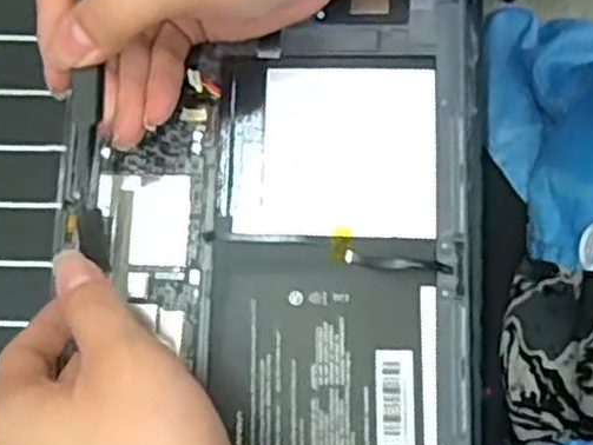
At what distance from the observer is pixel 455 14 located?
0.344 m

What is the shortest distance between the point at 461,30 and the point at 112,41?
0.494ft

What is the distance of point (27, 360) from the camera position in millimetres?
285

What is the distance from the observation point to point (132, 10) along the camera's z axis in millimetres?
276

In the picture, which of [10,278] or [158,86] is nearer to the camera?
[158,86]

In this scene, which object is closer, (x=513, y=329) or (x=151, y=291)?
(x=151, y=291)

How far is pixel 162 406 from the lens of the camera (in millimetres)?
238

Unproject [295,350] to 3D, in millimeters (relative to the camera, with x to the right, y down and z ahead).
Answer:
(-1, 51, 318)

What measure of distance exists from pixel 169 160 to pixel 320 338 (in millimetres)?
98

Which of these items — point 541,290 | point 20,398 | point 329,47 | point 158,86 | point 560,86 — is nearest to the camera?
point 20,398

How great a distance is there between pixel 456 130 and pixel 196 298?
12.9 centimetres

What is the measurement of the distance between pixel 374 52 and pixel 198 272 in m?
0.121

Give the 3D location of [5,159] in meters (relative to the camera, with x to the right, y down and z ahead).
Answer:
(-0.134, -0.029, 0.366)

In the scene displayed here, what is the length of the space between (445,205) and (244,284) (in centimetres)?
8.8

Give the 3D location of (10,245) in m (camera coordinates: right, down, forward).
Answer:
(-0.130, 0.010, 0.359)

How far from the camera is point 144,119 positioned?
0.299 metres

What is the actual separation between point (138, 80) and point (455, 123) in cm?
13.1

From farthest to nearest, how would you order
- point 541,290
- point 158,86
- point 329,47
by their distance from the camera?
point 541,290
point 329,47
point 158,86

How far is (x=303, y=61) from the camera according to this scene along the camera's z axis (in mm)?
345

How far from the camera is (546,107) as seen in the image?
1.671 ft

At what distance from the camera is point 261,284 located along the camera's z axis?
1.062ft

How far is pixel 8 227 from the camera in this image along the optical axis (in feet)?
1.182
